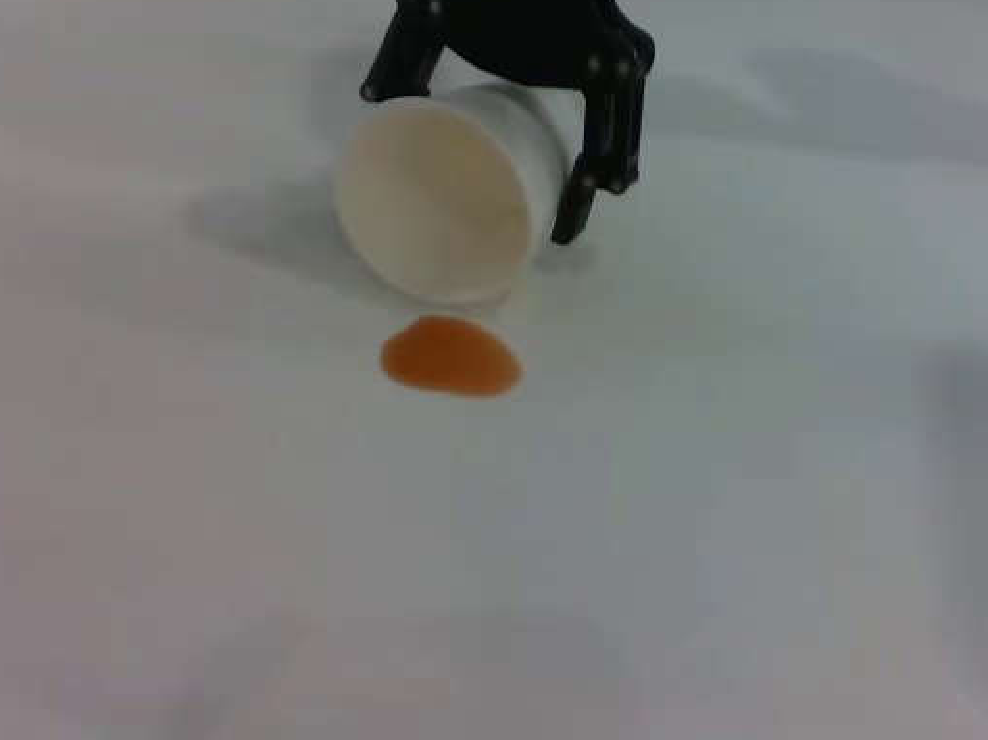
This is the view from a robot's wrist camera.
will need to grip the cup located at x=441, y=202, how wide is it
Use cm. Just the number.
8.0
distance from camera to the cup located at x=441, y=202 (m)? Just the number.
0.398
